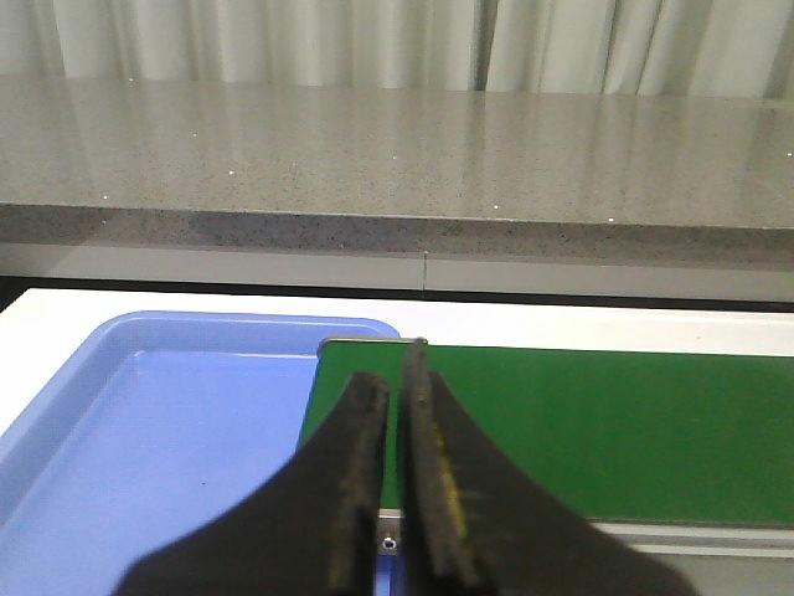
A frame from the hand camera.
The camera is 0.315 meters above the table.
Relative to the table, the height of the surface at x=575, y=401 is 0.067 meters.
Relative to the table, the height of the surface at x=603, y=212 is 0.093 meters.
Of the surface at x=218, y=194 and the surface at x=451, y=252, the surface at x=451, y=252 is lower.
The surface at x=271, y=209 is 0.093 meters above the table.
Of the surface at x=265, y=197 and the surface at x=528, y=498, the surface at x=265, y=197 is lower.
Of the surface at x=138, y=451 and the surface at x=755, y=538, the surface at x=138, y=451 is lower.
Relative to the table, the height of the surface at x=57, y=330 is 0.000 meters.
